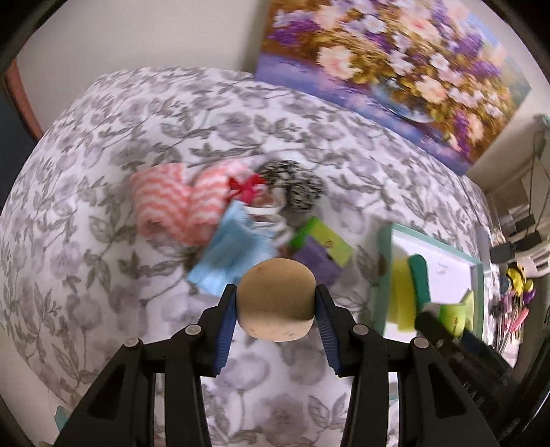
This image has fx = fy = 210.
Let me know the depth of the tan sponge ball located at (277, 299). I need it in metres. Digits only.
Answer: 0.108
How far does the camera sit from the blue face mask located at (234, 254), in metres? Digits only.
Answer: 0.177
From the camera, how far is point (312, 64), in metres? Digits only.
Answer: 0.299
Which object has the greater depth, point (144, 232) or point (387, 115)?
Answer: point (387, 115)
Tell me how far into the scene point (216, 85) sits, measured from the camera. I need it in metres. Digits only.
Answer: 0.325
